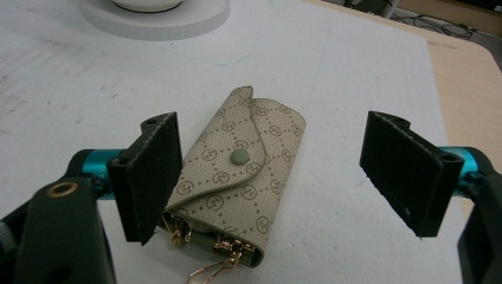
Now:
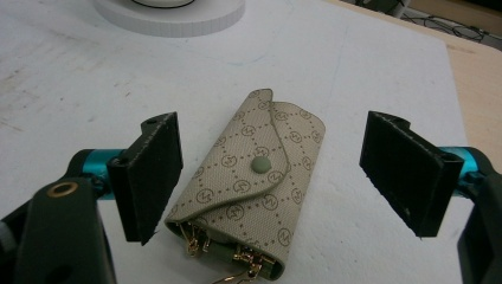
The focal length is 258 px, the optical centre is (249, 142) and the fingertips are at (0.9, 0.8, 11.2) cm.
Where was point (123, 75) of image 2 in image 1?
[110, 78]
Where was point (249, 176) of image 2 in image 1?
[228, 168]
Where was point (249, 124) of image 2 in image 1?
[229, 120]
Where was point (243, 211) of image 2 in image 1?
[223, 201]
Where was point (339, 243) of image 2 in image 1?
[319, 231]
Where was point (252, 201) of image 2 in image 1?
[231, 192]
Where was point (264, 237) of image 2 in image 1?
[243, 225]
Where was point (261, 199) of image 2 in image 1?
[239, 189]
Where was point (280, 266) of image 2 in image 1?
[259, 253]
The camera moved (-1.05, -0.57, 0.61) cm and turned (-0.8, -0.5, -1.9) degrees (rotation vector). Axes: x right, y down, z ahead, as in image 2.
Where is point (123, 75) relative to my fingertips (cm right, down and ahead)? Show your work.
In image 1: (110, 78)
Lens distortion: small
Without the rotation = (110, 78) rotated by (0.8, 0.5, 1.9) degrees = (115, 70)
Parallax in x = 115 - 123 = -8 px, too small to triangulate
Depth by eye ≈ 20.8 cm
Right of the camera ≈ -10.3 cm
Down from the camera ≈ -5.5 cm
From the fingertips = (right, down, depth) - fingertips = (-10.3, -5.5, 20.8) - (0.9, 0.8, 11.2) = (-11.2, -6.3, 9.6) cm
Would the fingertips close on that exact spot? no
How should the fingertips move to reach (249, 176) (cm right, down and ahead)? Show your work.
In image 1: (228, 168)
Lens distortion: small
Without the rotation = (228, 168) rotated by (0.8, 0.5, 1.9) degrees = (230, 164)
Parallax in x = 230 - 249 = -19 px
Pixels from centre = 230 - 249 = -19 px
Depth = (focal length × move right - pixels from centre × move ahead) / parallax = (258 × (-1.05) - (-19) × 0.61) / (-19) = (-270.9 - (-11.59)) / (-19) = -259.31 / (-19) = 13.6 cm
Right of the camera = (x - centre x) × depth / focal length = (249 - 249) × 13.6 / 258 = 0.0 cm
Down from the camera = (y - centre y) × depth / focal length = (176 - 142) × 13.6 / 258 = 1.8 cm
From the fingertips = (right, down, depth) - fingertips = (0.0, 1.8, 13.6) - (0.9, 0.8, 11.2) = (-0.9, 1.0, 2.4) cm
Would the fingertips close on that exact spot? no
